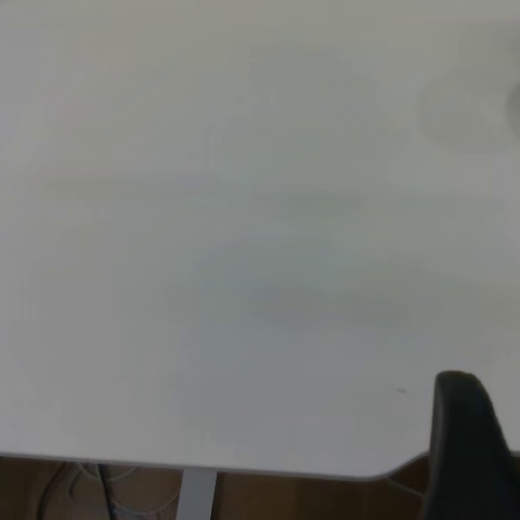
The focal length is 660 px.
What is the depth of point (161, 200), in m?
0.534
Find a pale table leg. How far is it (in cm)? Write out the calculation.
Location: (195, 503)
Endpoints: (180, 493), (213, 497)
Span in pixels = √((213 − 180)² + (497 − 493)²) = 33 px
Actual span ≈ 6.1 cm
Distance from the camera = focal length × actual span ÷ span in pixels = 660 × 6.1 ÷ 33 = 122.0 cm
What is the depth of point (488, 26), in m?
0.615
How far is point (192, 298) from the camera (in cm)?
49.6
